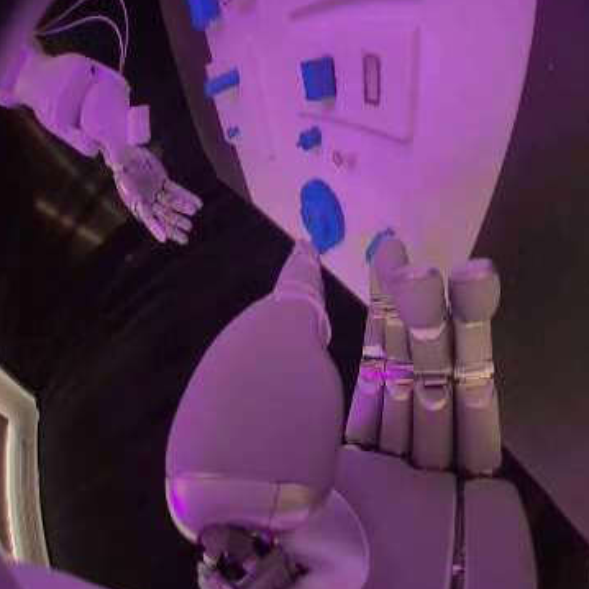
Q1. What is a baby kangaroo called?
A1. A joey

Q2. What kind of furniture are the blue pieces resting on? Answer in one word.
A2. Table

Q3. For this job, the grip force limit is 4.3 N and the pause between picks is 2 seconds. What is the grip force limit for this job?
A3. The grip force limit is 4.3 N.

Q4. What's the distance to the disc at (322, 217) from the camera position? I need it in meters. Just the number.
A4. 0.218

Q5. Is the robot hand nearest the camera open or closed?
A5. Open

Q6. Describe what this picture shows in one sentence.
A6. Under purple light, a robot hand reaches toward several blue pieces on a pale surface, with another robot hand off to the left.

